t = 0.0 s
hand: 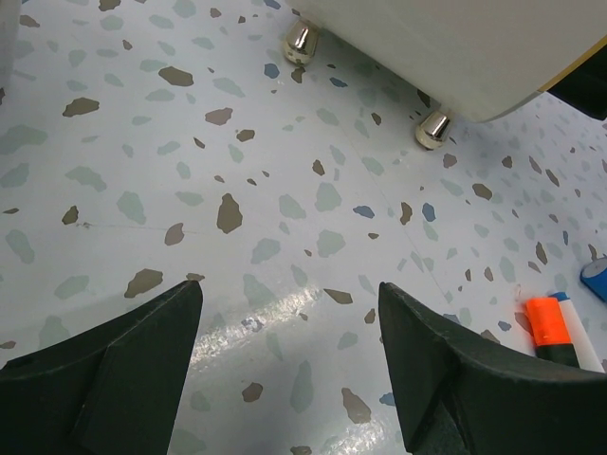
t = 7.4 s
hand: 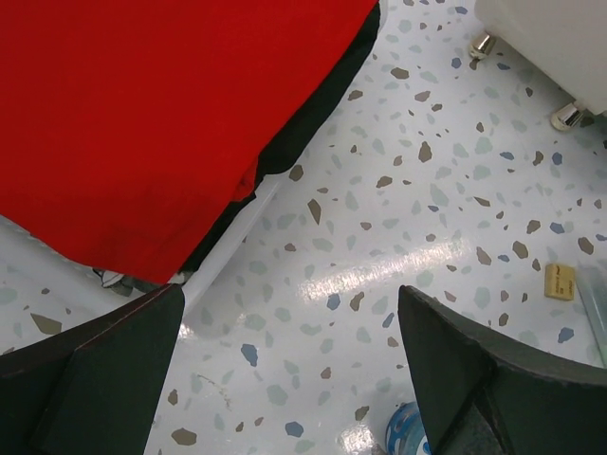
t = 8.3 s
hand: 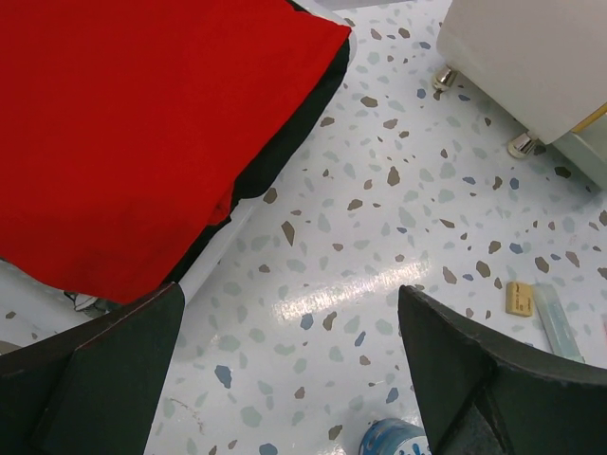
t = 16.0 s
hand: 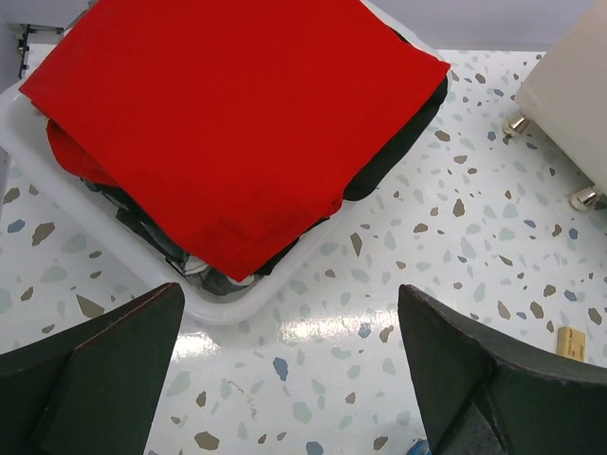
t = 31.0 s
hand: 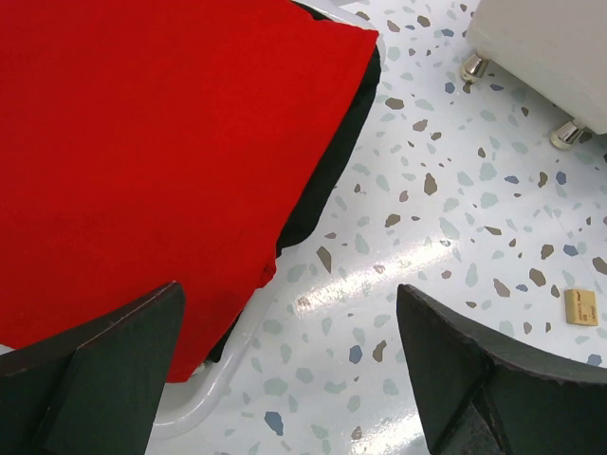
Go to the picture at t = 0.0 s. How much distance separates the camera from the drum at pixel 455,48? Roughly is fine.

Measured from the camera, the drum at pixel 455,48 is 203 millimeters away.

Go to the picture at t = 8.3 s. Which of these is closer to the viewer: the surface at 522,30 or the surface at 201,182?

Of the surface at 522,30 and the surface at 201,182, nearest the camera position is the surface at 201,182.

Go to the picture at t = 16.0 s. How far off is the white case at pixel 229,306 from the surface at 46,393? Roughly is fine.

The surface at 46,393 and the white case at pixel 229,306 are 187 millimeters apart.

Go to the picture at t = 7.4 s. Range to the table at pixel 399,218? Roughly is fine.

The table at pixel 399,218 is at a depth of 373 millimeters.

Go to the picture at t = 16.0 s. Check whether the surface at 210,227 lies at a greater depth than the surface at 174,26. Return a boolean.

false

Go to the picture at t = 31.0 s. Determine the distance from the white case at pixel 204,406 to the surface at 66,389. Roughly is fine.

A string stretched from the white case at pixel 204,406 to the surface at 66,389 would measure 161 millimeters.

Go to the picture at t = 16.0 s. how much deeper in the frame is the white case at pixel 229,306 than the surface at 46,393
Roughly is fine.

The front-to-back separation from the surface at 46,393 back to the white case at pixel 229,306 is 185 millimeters.

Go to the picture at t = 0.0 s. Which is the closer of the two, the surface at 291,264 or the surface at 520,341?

Comparing the surface at 291,264 with the surface at 520,341, the nearer to the camera is the surface at 291,264.

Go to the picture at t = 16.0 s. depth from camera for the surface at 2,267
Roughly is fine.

The distance from the camera to the surface at 2,267 is 336 millimeters.

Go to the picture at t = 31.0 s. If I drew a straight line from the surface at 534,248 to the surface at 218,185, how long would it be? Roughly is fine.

The surface at 218,185 lies at a distance from the surface at 534,248 of about 327 millimeters.

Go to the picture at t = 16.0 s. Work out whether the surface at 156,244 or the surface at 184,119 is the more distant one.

Of the surface at 156,244 and the surface at 184,119, the more distant from the viewpoint is the surface at 156,244.

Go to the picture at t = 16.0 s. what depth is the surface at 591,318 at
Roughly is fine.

Looking through the camera, the surface at 591,318 is about 406 millimeters away.

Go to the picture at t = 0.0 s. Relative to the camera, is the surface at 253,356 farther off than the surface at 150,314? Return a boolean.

true

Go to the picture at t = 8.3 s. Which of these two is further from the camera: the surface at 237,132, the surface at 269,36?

When the surface at 237,132 and the surface at 269,36 are compared by camera distance, the farther is the surface at 269,36.

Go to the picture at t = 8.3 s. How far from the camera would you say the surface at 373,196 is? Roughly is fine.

The z-distance from the camera to the surface at 373,196 is 406 millimeters.

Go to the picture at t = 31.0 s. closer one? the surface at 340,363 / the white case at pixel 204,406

Comparing how far the surface at 340,363 and the white case at pixel 204,406 are from the camera, the nearer is the white case at pixel 204,406.

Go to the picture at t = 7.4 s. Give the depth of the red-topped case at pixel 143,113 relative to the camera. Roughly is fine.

The estimated depth of the red-topped case at pixel 143,113 from the camera is 212 millimeters.

